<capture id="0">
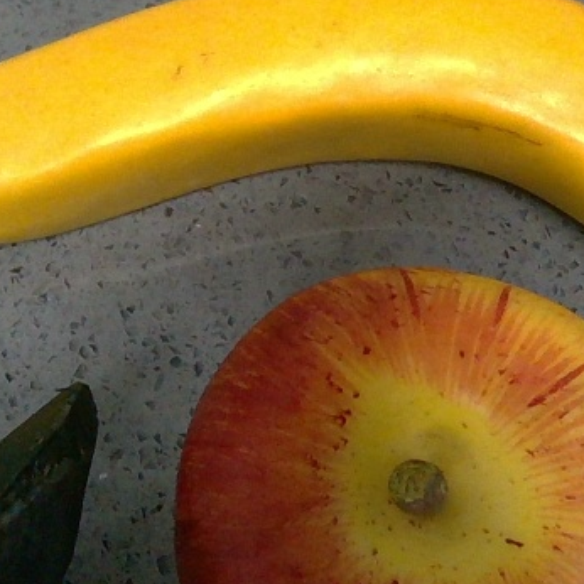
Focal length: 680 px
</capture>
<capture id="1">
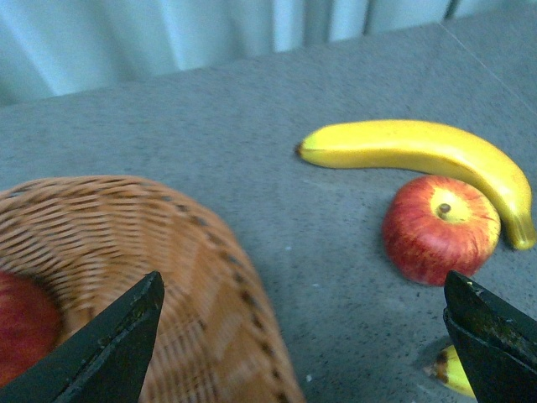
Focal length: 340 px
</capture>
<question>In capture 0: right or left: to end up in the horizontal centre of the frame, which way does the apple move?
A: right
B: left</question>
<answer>B</answer>
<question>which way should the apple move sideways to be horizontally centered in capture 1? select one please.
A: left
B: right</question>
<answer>A</answer>
